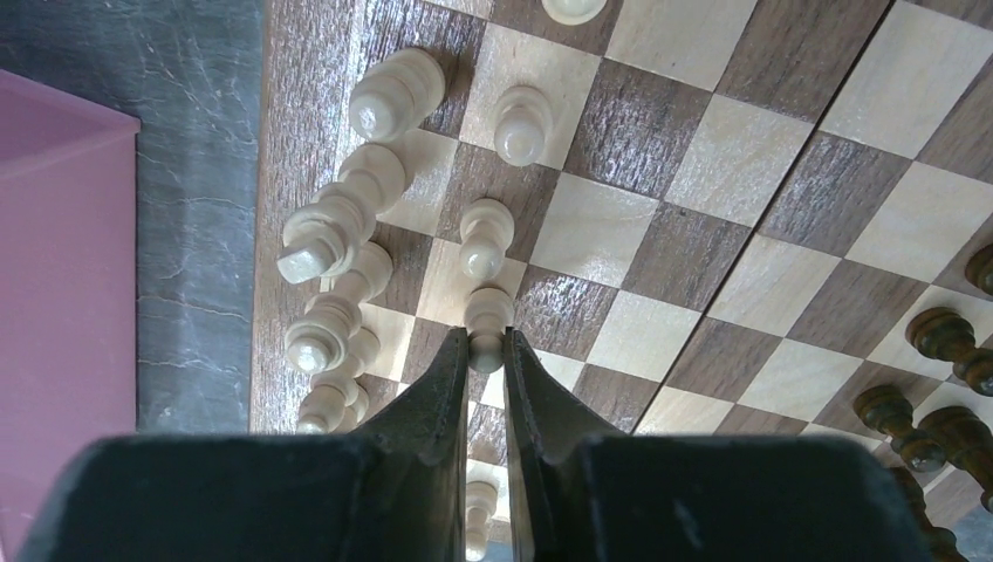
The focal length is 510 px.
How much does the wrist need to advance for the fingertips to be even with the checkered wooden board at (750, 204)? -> 0.025 m
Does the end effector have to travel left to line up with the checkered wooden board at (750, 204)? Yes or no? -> No
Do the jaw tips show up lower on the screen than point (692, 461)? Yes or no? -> No
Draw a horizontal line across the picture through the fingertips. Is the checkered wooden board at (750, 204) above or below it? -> Above
